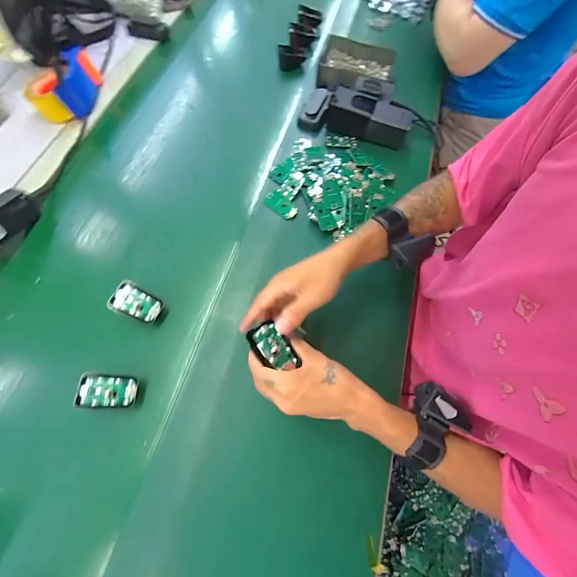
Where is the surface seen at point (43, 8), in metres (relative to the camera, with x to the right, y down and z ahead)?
(-0.585, -0.668, 0.679)

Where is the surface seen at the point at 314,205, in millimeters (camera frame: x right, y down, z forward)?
(46, -143, 491)

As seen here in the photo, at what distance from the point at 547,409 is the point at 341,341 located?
272mm

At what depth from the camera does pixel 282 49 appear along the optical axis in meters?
0.647

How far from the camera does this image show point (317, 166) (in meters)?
0.530

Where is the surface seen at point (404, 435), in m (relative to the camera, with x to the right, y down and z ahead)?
(0.125, 0.158, 0.306)

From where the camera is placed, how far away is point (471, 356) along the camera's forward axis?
34.4cm

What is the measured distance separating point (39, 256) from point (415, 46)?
998mm

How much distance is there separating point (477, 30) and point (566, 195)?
23.78 inches

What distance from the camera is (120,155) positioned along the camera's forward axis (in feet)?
2.195

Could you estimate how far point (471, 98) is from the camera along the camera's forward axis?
0.720m

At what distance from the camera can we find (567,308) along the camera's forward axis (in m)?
0.210

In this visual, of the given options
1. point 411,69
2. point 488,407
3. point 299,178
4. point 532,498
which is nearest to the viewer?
point 532,498

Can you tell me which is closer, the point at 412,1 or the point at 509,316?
the point at 509,316

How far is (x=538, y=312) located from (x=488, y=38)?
2.155ft

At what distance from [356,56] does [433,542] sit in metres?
1.092

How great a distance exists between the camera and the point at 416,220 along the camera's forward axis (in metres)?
0.381

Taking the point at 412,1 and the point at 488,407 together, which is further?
the point at 412,1

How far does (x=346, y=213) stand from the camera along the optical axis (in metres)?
0.504

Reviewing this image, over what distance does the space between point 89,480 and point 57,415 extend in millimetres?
145

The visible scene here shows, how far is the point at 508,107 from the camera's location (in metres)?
0.731

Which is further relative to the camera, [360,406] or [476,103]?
[476,103]

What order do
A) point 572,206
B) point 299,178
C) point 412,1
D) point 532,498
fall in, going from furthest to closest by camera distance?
point 412,1
point 299,178
point 532,498
point 572,206
